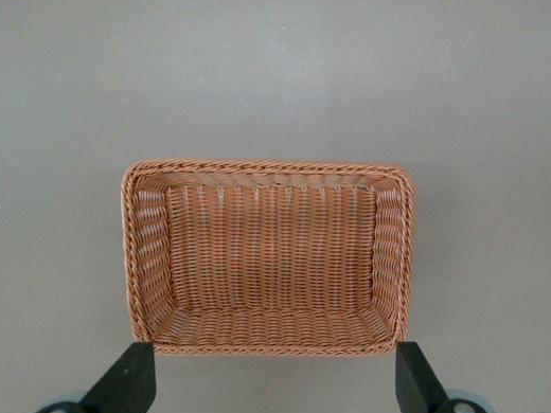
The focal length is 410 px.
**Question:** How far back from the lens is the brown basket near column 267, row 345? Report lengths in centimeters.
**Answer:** 52.6 cm.

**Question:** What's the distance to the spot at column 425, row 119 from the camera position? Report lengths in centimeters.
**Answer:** 51.3 cm.

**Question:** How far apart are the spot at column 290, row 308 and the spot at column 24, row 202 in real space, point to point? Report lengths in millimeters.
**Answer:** 379 mm.

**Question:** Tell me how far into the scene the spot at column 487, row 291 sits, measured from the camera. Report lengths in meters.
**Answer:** 0.556 m.

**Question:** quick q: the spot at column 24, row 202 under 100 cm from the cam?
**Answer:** Yep.

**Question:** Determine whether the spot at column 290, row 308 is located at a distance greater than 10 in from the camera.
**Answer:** Yep.

